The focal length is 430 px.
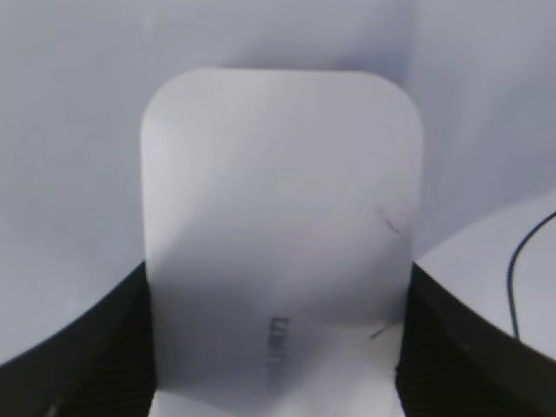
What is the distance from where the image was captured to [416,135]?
9.1cm

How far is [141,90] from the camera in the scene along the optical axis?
10.7 cm

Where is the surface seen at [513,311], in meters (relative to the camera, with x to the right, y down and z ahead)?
(0.074, 0.038, 0.136)

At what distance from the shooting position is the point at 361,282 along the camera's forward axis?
98 millimetres

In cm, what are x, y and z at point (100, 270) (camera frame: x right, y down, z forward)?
(-5.2, 2.3, 12.4)

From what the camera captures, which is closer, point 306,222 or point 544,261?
point 306,222

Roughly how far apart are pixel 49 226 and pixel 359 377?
9.1 cm

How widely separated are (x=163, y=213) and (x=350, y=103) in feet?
0.16

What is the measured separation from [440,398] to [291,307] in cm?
3.5

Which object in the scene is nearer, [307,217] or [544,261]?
[307,217]

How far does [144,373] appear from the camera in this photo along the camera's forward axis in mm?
97

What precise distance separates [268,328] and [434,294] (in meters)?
0.04

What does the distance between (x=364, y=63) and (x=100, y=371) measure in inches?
3.47

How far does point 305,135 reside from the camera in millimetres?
91

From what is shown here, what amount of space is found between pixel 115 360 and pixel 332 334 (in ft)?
0.16

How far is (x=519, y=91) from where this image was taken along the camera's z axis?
109mm

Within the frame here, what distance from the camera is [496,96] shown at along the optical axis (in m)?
0.11

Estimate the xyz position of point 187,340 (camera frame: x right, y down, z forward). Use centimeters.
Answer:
(-2.2, 3.6, 10.3)

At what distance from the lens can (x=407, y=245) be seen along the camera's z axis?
9.6 centimetres

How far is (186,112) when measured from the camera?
9.1 centimetres
